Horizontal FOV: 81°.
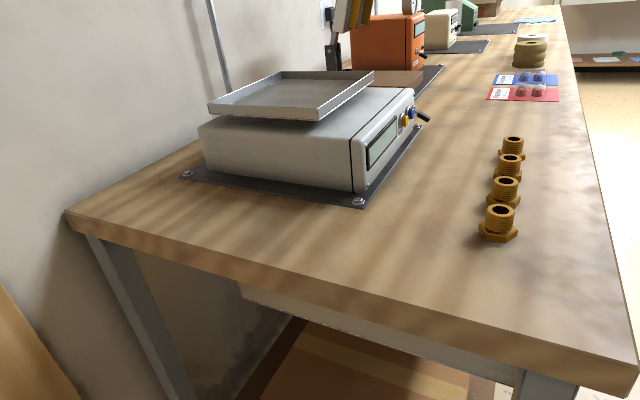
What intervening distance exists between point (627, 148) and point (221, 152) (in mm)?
2904

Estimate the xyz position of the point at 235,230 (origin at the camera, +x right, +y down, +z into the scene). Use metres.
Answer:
(-0.109, 0.039, 0.487)

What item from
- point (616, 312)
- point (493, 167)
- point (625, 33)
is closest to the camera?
point (616, 312)

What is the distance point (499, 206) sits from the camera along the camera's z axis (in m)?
0.416

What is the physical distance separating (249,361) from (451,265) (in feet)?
3.029

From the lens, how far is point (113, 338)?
705 mm

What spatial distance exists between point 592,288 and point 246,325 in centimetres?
92.4

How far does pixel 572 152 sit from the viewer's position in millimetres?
576

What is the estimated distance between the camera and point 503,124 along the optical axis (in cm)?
70.2

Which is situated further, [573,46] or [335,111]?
[573,46]

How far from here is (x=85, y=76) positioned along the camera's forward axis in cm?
59.1

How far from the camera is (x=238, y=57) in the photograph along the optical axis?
89.4 centimetres

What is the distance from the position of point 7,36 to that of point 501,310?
2.203ft

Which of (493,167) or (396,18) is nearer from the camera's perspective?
(493,167)

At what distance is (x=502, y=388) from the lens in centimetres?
118.8

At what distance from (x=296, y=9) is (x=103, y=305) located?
897 mm

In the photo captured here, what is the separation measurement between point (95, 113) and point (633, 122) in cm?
355.4

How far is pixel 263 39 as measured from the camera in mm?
966

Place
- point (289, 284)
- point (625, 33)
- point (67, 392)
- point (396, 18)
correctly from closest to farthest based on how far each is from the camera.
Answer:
point (289, 284) < point (67, 392) < point (396, 18) < point (625, 33)

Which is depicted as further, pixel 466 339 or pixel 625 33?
pixel 625 33

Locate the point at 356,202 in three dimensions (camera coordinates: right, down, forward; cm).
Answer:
(4.9, 0.3, 50.2)

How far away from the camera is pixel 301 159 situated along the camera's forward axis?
1.766 ft

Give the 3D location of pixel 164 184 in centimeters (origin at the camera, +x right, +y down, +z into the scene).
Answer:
(-26.0, -2.6, 63.1)
